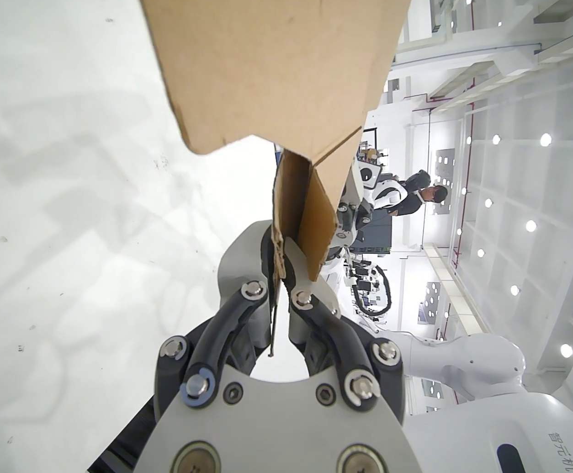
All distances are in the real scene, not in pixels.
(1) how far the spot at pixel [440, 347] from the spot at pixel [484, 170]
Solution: 776 centimetres
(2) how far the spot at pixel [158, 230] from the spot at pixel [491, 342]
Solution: 64 centimetres
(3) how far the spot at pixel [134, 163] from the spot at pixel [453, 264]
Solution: 855 centimetres
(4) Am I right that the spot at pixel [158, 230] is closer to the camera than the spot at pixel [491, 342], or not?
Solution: yes
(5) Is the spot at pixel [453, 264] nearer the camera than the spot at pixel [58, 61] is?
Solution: no
